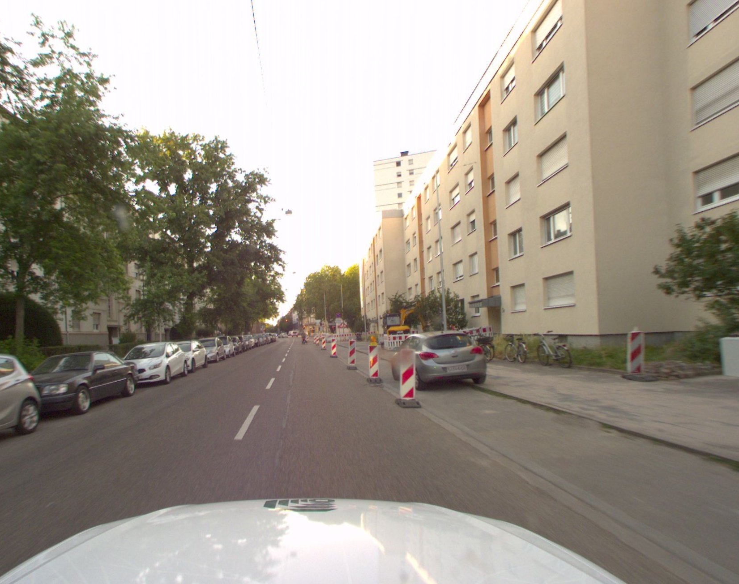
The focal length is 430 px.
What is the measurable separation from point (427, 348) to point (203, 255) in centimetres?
2763

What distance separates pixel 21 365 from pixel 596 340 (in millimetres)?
18289

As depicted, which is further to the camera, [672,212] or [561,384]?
[672,212]

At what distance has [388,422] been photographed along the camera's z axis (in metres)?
7.38

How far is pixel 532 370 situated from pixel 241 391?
882 centimetres

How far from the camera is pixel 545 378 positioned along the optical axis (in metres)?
12.2

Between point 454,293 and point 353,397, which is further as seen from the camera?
point 454,293

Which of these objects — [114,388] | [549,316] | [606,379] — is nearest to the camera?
[114,388]

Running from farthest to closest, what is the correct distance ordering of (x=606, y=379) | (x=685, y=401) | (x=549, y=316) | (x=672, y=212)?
1. (x=549, y=316)
2. (x=672, y=212)
3. (x=606, y=379)
4. (x=685, y=401)

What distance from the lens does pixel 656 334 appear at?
58.3 ft

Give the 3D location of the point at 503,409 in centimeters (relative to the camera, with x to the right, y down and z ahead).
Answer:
(239, 216, 845)

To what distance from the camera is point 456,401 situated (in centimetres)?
951

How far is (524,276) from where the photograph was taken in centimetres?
2343

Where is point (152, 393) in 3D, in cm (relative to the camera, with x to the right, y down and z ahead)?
(-612, 278, 1114)

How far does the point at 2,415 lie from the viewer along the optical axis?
5790mm

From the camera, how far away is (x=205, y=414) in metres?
7.82

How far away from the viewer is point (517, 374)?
13.2 metres

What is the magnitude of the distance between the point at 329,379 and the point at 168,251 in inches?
1071

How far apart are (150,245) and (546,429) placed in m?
35.2

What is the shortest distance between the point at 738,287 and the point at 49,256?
2022 centimetres

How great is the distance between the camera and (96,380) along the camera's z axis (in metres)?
9.01

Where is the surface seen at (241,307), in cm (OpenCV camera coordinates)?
(-1706, 187, 5474)

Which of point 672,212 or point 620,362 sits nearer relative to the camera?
point 620,362
